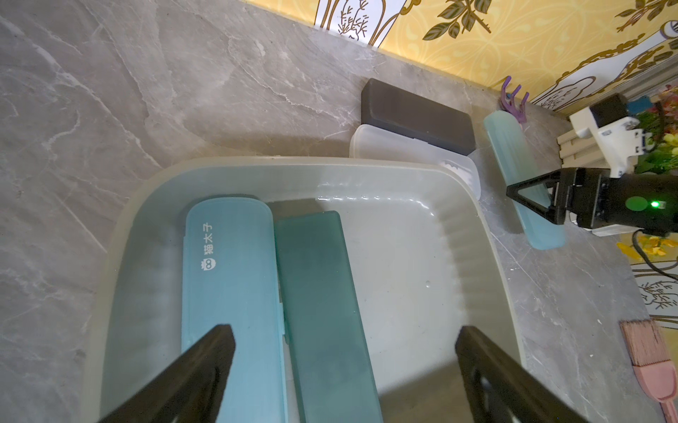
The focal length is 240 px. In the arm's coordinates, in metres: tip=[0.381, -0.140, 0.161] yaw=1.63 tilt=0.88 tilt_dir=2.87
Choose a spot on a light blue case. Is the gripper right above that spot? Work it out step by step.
Light blue case: pixel (229, 287)
Spot straight below the gripper: (285, 316)
Offset right in the picture ≈ -0.049 m
Offset up in the picture ≈ 0.022 m
Picture right, in the arm's axes = (cos(yaw), sin(yaw)) = (cos(1.63), sin(1.63)) = (-0.059, 0.998)
Picture up, in the arm's axes = (-sin(yaw), cos(yaw)) = (-0.998, -0.059)
Move = offset right · picture right + offset up · picture up = -0.049 · (-0.059, 0.998) + 0.022 · (-0.998, -0.059) = (-0.019, -0.050) m
Target = tip + move = (0.381, -0.140) + (-0.019, -0.050) = (0.362, -0.190) m
Distance to move = √((-0.019)² + (-0.050)²) = 0.053 m
Lined up (within 0.02 m)? 0.053 ≥ 0.02, so no
